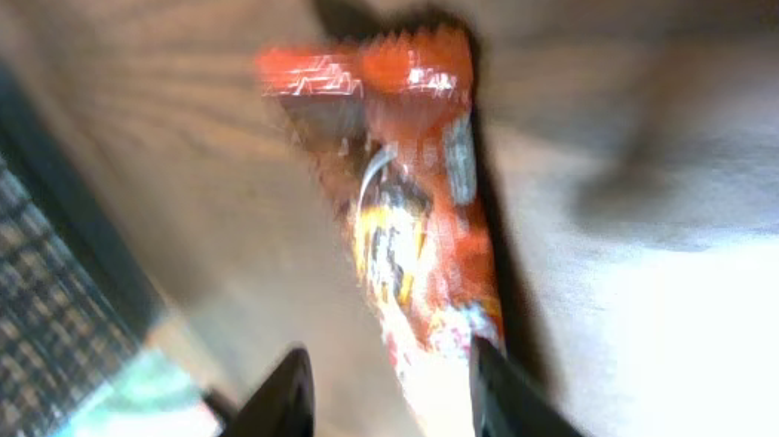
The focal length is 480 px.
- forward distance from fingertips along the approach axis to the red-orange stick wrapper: 1 in
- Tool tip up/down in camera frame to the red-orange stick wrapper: up
